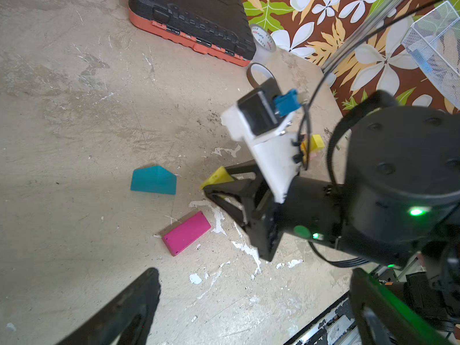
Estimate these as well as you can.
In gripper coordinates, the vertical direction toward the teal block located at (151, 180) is down.
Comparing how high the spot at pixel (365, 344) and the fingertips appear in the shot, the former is lower.
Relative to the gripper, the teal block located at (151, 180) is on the left.
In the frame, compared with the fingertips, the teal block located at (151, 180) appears higher.
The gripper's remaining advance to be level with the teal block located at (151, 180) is 6.8 in.
